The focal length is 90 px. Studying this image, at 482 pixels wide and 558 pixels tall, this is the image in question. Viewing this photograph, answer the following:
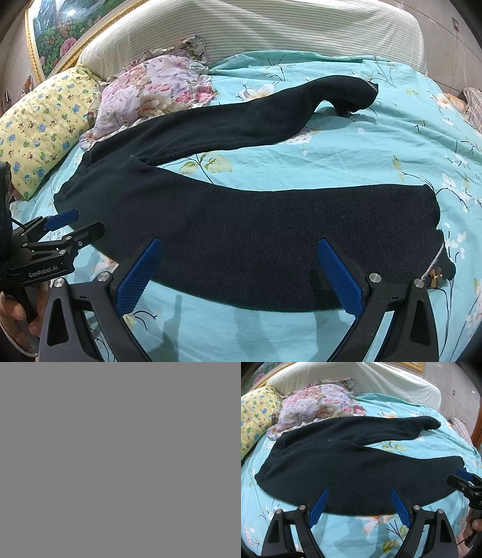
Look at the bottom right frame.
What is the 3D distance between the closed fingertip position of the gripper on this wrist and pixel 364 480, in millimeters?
43

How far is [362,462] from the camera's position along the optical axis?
19.6 cm

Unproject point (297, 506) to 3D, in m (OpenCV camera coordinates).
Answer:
(-0.115, 0.080, 0.132)

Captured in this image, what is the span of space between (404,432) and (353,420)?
7.37 inches

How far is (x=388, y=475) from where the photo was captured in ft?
0.59

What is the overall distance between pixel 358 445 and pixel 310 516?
185 millimetres

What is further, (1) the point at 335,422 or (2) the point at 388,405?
(2) the point at 388,405

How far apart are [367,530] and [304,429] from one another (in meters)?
0.32

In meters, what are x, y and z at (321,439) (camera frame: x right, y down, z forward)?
(-0.110, -0.070, 0.250)

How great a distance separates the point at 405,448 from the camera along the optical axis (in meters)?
0.24

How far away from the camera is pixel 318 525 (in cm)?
11.5

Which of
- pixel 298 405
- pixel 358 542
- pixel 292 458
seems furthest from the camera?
pixel 298 405

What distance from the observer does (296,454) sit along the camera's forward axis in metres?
0.20

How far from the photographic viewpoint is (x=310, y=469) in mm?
180

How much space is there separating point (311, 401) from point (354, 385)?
0.26 meters

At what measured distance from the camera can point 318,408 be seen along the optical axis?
0.30 m

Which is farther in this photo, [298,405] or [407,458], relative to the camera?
[298,405]

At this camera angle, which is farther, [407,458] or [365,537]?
[407,458]

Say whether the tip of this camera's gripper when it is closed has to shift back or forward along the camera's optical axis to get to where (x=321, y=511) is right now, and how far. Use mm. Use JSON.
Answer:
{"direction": "back", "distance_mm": 44}

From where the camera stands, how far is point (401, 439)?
10.85 inches

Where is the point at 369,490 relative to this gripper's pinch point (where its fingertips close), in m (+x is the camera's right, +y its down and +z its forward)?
(0.017, 0.014, 0.028)

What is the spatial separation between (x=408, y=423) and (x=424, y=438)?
0.09 meters

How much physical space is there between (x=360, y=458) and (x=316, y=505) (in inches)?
5.65

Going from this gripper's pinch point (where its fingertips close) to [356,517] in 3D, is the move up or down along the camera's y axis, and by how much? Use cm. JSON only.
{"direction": "down", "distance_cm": 5.2}

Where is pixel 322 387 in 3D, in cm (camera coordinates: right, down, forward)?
(-17.6, -36.5, 30.7)

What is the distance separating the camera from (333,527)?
0.12 m

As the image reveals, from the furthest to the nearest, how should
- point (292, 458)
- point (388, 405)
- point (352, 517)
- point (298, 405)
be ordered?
point (388, 405), point (298, 405), point (292, 458), point (352, 517)
